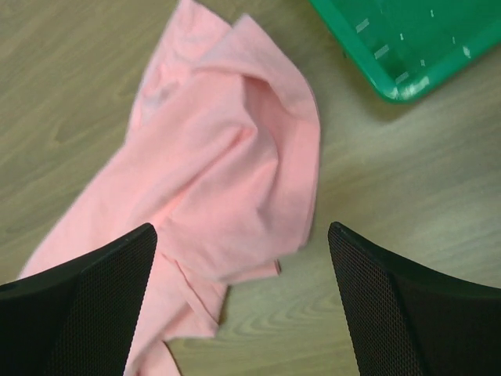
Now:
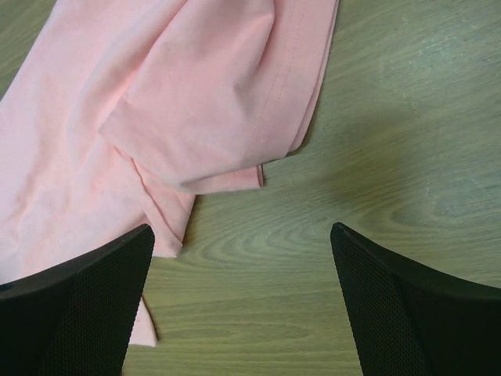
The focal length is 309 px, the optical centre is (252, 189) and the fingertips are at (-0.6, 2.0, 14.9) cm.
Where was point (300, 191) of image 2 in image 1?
[309, 274]
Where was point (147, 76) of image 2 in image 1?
[189, 201]
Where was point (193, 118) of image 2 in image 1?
[226, 230]
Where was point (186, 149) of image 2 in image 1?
[222, 253]
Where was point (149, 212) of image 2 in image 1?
[191, 302]
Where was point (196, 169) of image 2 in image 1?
[231, 267]
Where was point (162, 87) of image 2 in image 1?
[200, 209]
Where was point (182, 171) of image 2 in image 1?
[220, 269]
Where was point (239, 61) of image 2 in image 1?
[257, 190]
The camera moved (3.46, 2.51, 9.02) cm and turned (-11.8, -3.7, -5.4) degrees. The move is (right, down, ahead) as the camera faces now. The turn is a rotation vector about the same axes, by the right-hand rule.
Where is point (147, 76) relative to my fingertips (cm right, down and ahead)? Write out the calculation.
Same point in image 1: (189, 201)
Lens distortion: small
Without the rotation = (189, 201) rotated by (11.8, 3.7, 5.4) degrees = (211, 132)
Parallax in x = 211 − 147 = 64 px
Pixels from centre = 211 − 252 = -41 px
Depth = (focal length × move right − pixels from centre × move ahead) / parallax = (309 × 3.46 − (-41) × 9.02) / 64 = (1069.14 − (-369.82)) / 64 = 1438.96 / 64 = 22.5 cm
Right of the camera = (x − centre x) × depth / focal length = (147 − 252) × 22.5 / 309 = -7.6 cm
Down from the camera = (y − centre y) × depth / focal length = (76 − 189) × 22.5 / 309 = -8.2 cm
Offset = (right, down, depth) − fingertips = (-7.6, -8.2, 22.5) − (-0.6, 2.0, 14.9) = (-7.0, -10.2, 7.6) cm
Between the fingers? no
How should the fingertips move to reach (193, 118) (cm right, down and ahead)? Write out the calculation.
Same point in image 1: (226, 230)
Lens distortion: small
Without the rotation = (226, 230) rotated by (11.8, 3.7, 5.4) degrees = (245, 164)
Parallax in x = 245 − 193 = 52 px
Pixels from centre = 245 − 252 = -7 px
Depth = (focal length × move right − pixels from centre × move ahead) / parallax = (309 × 3.46 − (-7) × 9.02) / 52 = (1069.14 − (-63.14)) / 52 = 1132.28 / 52 = 21.8 cm
Right of the camera = (x − centre x) × depth / focal length = (193 − 252) × 21.8 / 309 = -4.2 cm
Down from the camera = (y − centre y) × depth / focal length = (118 − 189) × 21.8 / 309 = -5.0 cm
Offset = (right, down, depth) − fingertips = (-4.2, -5.0, 21.8) − (-0.6, 2.0, 14.9) = (-3.6, -7.0, 6.9) cm
Between the fingers? no
